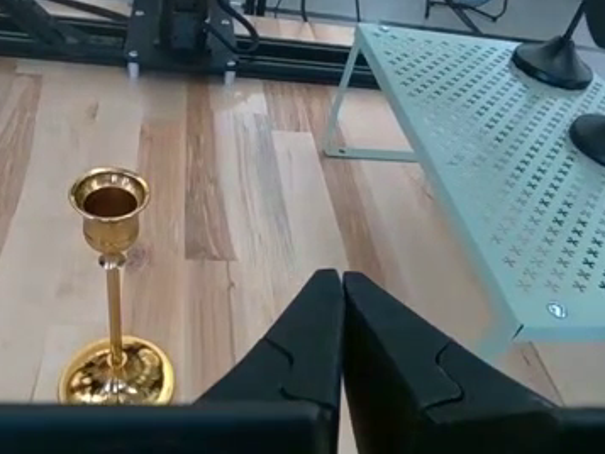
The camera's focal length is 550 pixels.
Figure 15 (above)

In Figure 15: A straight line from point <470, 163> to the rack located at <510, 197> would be 0.03 metres long.
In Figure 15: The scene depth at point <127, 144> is 0.50 metres.
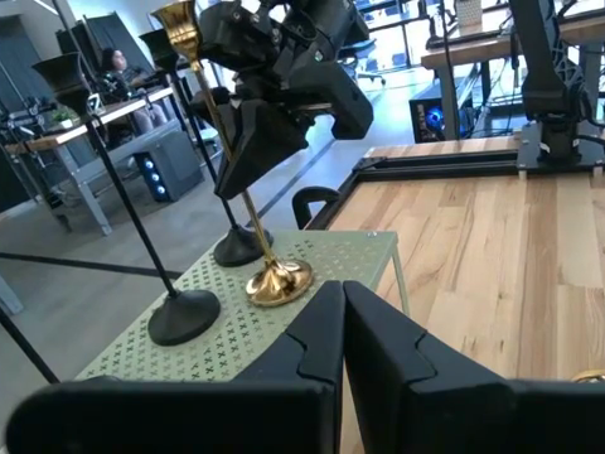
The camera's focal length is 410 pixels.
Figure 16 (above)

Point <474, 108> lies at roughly 2.57 metres from the camera.
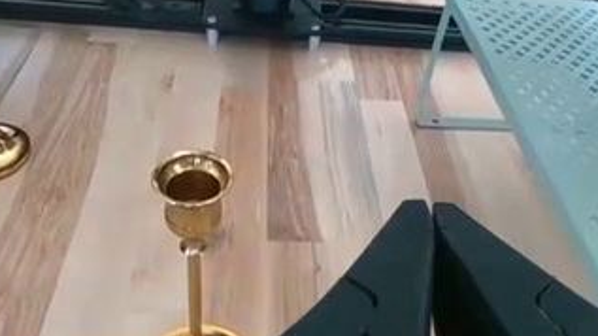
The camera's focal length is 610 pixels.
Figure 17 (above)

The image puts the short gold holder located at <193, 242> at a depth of 0.28 metres.
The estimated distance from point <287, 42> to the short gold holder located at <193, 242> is 0.41 metres.
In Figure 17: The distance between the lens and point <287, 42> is 0.66 metres.
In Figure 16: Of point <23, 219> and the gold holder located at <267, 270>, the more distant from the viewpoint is point <23, 219>.
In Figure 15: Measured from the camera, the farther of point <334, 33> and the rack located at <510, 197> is point <334, 33>.
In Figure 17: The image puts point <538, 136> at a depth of 0.34 metres.
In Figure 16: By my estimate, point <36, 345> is 2.23 metres from the camera.
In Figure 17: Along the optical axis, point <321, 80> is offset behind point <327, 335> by 0.54 metres.
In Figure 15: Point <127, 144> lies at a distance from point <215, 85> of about 0.15 metres.
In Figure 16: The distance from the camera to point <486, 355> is 0.43 metres.
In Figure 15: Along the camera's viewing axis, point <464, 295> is 0.45 metres out.
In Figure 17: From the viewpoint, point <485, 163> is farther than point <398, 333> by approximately 0.47 metres.
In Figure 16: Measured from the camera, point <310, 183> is 3.16 metres away.
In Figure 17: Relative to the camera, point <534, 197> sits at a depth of 0.50 metres.
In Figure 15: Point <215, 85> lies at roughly 0.61 metres from the camera.
